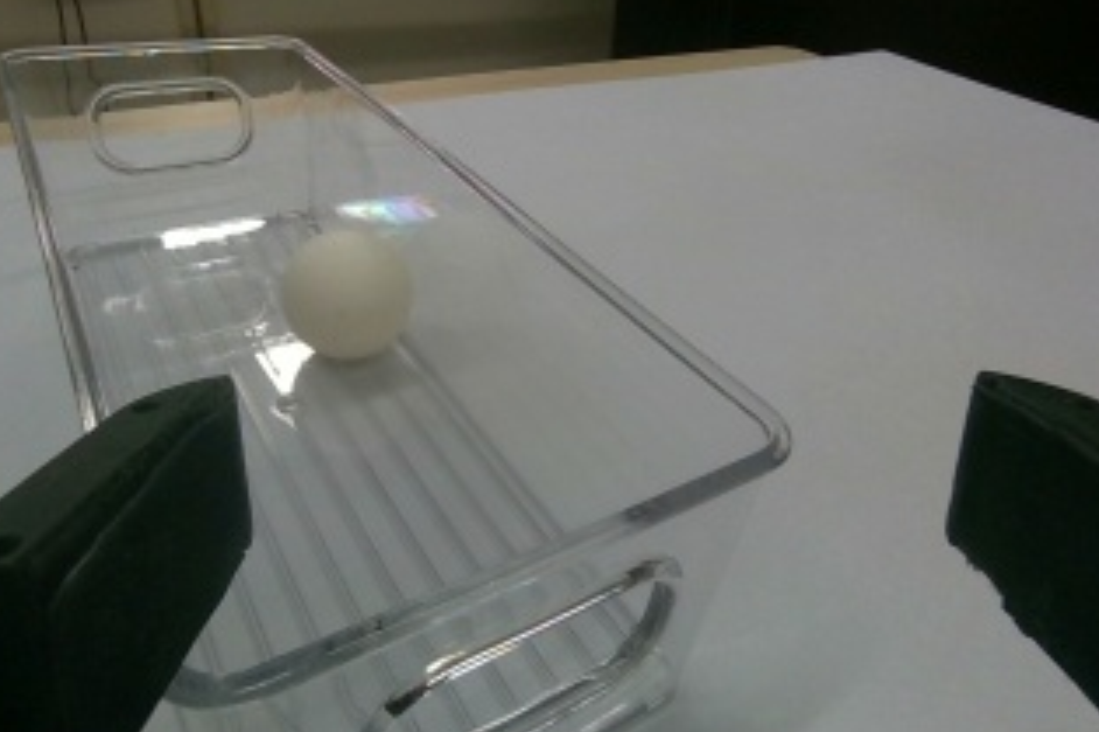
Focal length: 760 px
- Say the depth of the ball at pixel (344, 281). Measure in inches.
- I'd say 9.1in.
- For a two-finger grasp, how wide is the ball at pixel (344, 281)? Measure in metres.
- About 0.040m across.
